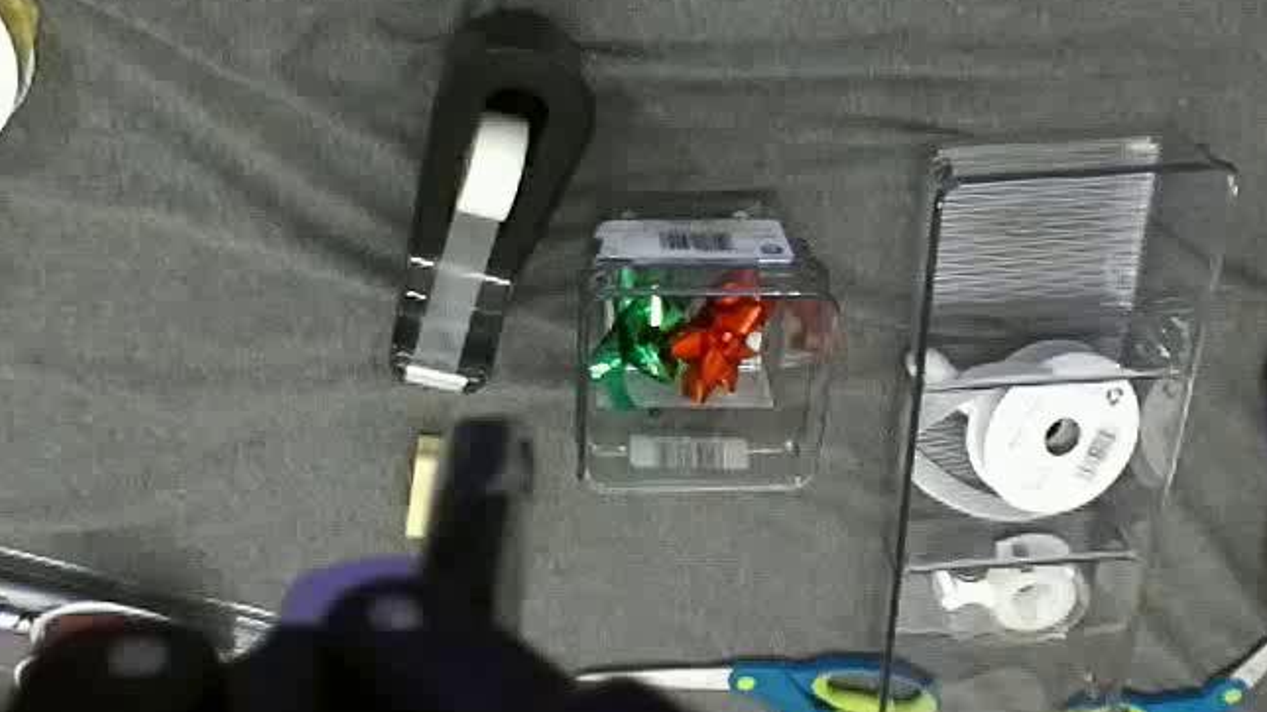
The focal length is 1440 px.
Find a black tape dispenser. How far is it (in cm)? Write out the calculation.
Location: (514, 113)
Edge pixels: (451, 390), (536, 15)
Size in pixels = √((536 − 451)² + (390 − 15)²) = 385 px
Actual size ≈ 16.3 cm
Depth = focal length × actual size ÷ size in pixels = 1440 × 16.3 ÷ 385 = 61.0 cm
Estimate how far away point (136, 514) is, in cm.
73.1
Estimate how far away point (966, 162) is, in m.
0.647
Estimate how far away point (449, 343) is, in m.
0.615
